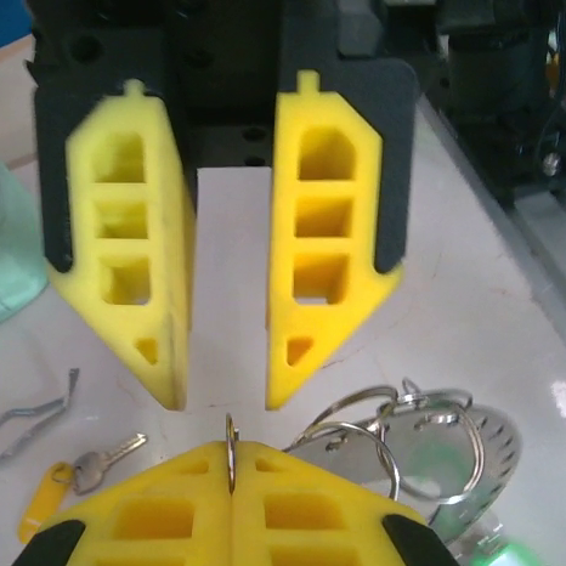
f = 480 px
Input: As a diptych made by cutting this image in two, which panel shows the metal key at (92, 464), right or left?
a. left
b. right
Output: a
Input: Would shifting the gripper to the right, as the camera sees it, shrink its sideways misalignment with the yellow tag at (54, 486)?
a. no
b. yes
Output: a
